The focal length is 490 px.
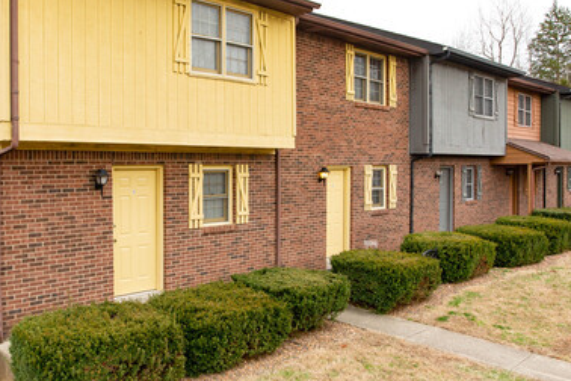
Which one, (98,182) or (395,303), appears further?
(395,303)

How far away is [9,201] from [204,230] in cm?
340

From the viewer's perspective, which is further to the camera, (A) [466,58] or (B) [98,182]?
(A) [466,58]

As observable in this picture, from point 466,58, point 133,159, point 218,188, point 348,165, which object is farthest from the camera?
point 466,58

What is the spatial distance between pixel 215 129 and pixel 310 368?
3775mm

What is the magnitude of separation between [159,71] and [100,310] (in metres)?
3.47

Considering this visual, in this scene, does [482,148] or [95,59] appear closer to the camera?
[95,59]

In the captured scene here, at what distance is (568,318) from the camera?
9072 mm

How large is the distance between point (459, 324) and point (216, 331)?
4419 mm

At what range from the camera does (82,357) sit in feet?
15.1

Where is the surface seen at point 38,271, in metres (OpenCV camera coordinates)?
(-3.29, 1.09, 6.16)

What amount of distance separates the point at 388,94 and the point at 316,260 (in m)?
5.14

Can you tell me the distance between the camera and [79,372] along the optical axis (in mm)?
4552

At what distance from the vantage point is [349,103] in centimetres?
1196

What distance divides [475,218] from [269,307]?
12.6m

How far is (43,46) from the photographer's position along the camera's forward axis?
5663mm

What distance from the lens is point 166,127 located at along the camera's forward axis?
707 cm

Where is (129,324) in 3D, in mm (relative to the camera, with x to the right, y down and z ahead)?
(-1714, 1464, 5234)

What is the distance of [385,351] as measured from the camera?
7.12 meters

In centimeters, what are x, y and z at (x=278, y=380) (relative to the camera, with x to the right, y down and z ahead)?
(-11, 224, 599)

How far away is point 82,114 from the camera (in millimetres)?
6057

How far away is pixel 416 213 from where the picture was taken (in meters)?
14.4

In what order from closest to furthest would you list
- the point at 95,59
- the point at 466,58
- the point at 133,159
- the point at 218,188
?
1. the point at 95,59
2. the point at 133,159
3. the point at 218,188
4. the point at 466,58
